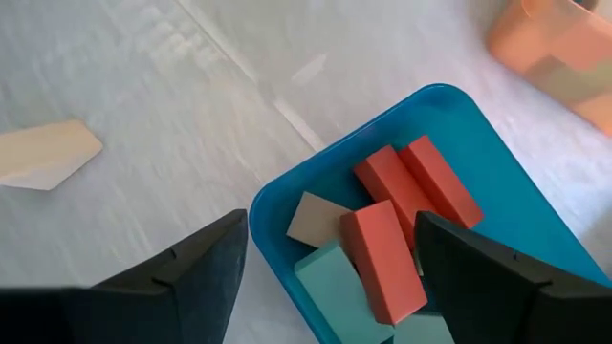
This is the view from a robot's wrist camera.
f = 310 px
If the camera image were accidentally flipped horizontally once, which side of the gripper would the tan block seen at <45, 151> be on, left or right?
right

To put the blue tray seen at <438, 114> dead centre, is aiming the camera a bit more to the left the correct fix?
no

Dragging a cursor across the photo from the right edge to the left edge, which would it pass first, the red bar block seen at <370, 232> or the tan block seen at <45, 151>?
the red bar block

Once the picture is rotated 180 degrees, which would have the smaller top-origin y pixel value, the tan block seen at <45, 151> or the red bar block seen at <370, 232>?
the red bar block

